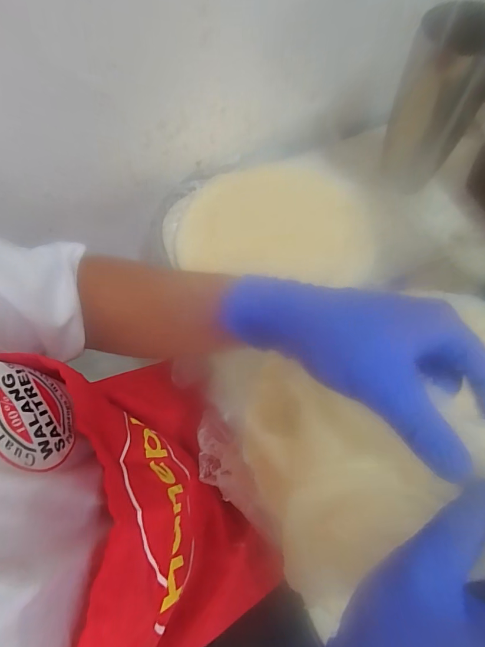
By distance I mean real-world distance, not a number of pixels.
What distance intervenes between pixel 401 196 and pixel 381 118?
5.90 inches

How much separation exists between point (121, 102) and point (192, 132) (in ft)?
0.299

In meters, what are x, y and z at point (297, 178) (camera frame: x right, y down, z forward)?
(0.076, -0.191, 0.486)

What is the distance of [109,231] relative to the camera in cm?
51.8

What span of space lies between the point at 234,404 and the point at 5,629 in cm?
22.6

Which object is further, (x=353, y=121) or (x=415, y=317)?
(x=353, y=121)

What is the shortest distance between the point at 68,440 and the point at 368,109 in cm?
57.6

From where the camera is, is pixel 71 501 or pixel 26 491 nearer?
pixel 26 491

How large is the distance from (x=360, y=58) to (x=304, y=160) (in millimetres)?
136

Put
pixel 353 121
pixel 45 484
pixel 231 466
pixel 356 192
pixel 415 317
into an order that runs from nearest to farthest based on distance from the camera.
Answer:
pixel 415 317 → pixel 45 484 → pixel 231 466 → pixel 356 192 → pixel 353 121

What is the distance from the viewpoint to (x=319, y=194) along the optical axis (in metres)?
0.484

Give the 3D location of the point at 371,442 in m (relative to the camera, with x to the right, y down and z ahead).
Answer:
(0.083, 0.077, 0.214)

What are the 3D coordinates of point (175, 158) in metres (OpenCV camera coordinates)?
(-0.086, -0.212, 0.480)

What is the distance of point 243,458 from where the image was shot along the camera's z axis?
0.320m

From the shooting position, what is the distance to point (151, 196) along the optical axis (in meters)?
0.520

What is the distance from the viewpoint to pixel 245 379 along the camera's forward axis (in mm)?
347

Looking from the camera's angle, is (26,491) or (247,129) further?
(247,129)

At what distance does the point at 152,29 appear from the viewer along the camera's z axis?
0.348 meters

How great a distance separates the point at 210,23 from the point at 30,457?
42.0 cm

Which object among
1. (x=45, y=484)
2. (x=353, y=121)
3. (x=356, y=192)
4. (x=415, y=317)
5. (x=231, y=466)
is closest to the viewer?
(x=415, y=317)

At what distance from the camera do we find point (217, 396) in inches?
14.03

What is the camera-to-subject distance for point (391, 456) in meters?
0.203

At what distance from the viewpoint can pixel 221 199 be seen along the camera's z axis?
19.26 inches
